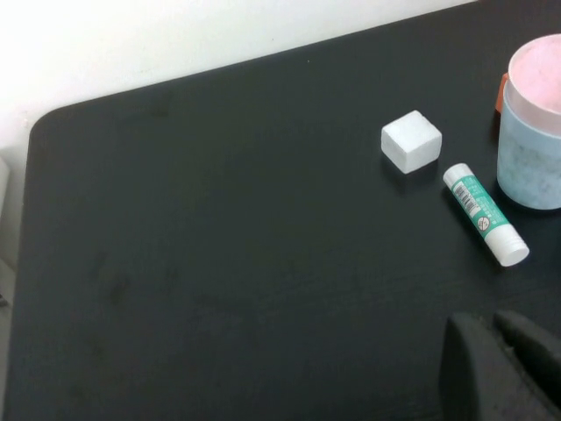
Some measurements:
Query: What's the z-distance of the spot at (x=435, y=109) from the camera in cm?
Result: The spot at (x=435, y=109) sits about 50.4 centimetres away.
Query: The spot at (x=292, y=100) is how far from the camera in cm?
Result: Maybe 54.3 centimetres.
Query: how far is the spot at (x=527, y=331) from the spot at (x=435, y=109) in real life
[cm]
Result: They're about 43.0 centimetres apart.
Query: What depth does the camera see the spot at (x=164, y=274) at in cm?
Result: 42.6 centimetres.
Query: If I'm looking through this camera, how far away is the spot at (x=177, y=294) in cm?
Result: The camera is 41.2 centimetres from the spot at (x=177, y=294).
